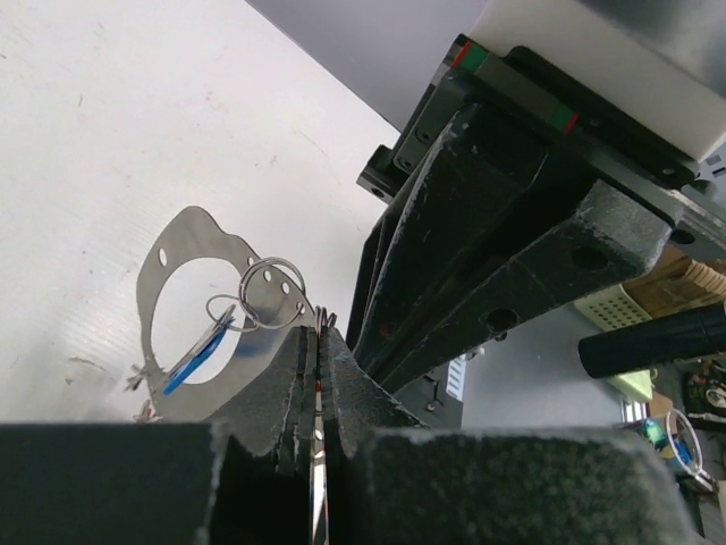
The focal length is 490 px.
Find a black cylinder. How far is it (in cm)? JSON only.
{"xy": [703, 332], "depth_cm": 66.9}
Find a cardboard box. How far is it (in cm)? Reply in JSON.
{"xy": [683, 284], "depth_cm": 71.3}
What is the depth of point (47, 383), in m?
0.338
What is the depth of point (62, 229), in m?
0.382
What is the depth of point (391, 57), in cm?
68.3
